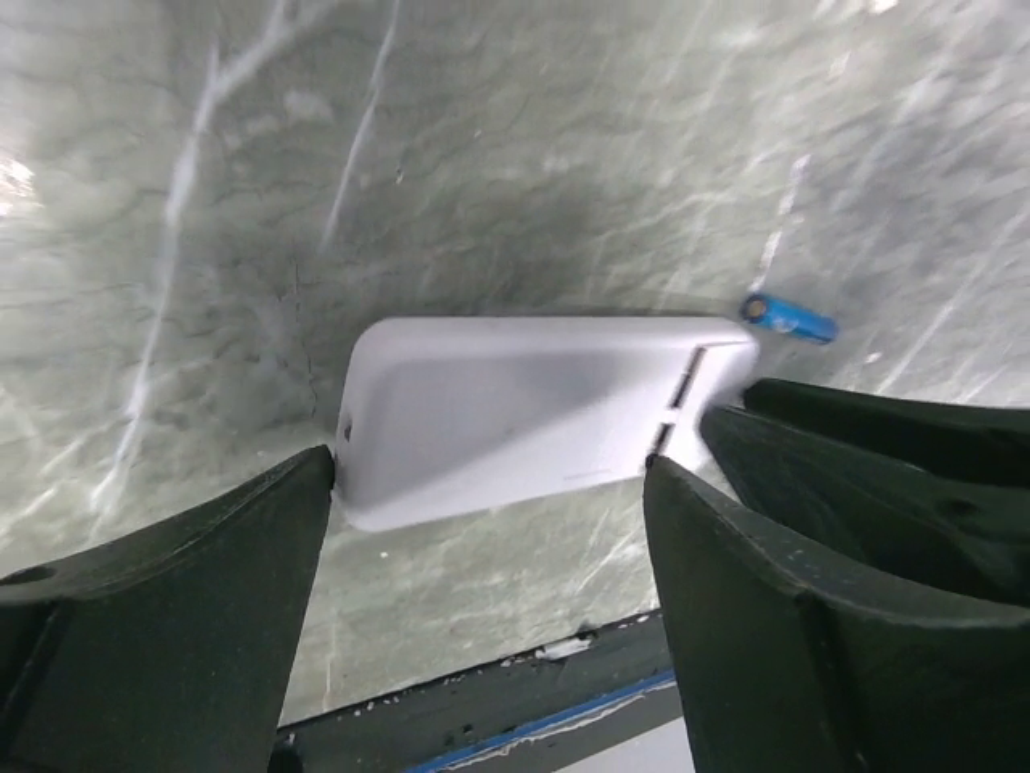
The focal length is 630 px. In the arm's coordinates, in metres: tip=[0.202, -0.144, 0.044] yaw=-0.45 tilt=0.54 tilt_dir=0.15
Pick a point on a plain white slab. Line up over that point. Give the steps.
Plain white slab: at (470, 414)
Where the gripper would land: (470, 440)
Gap right in the picture ≈ 0.001 m
Gap up in the picture ≈ 0.007 m
Picture right, in the arm's axes = (cos(yaw), sin(yaw)) = (cos(-0.45), sin(-0.45)) = (0.900, -0.435)
Picture up, in the arm's axes = (-sin(yaw), cos(yaw)) = (0.435, 0.900)
Move = gap right × picture right + gap up × picture up = 0.001 × (0.900, -0.435) + 0.007 × (0.435, 0.900) = (0.004, 0.006) m
Goal = tip + move = (0.202, -0.144) + (0.004, 0.006) = (0.206, -0.138) m
Distance to move = √(0.004² + 0.006²) = 0.007 m
Lined up to begin with (within 0.02 m)? 0.007 < 0.02, so yes
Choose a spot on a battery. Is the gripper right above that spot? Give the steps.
Battery: at (770, 313)
Where the gripper would land: (470, 440)
Gap right in the picture ≈ 0.112 m
Gap up in the picture ≈ 0.004 m
Picture right, in the arm's axes = (cos(yaw), sin(yaw)) = (cos(-0.45), sin(-0.45)) = (0.900, -0.435)
Picture up, in the arm's axes = (-sin(yaw), cos(yaw)) = (0.435, 0.900)
Move = gap right × picture right + gap up × picture up = 0.112 × (0.900, -0.435) + 0.004 × (0.435, 0.900) = (0.103, -0.045) m
Goal = tip + move = (0.202, -0.144) + (0.103, -0.045) = (0.305, -0.189) m
Distance to move = √(0.103² + (-0.045)²) = 0.112 m
Lined up (within 0.02 m)? 0.112 ≥ 0.02, so no
